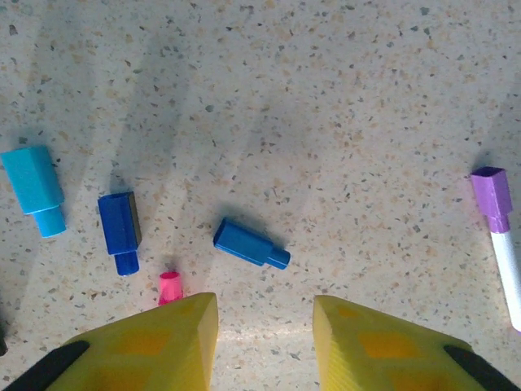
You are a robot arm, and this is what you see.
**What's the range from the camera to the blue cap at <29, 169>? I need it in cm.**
12 centimetres

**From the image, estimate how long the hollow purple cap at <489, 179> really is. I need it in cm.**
4 centimetres

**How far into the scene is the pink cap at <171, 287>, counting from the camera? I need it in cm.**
14 centimetres

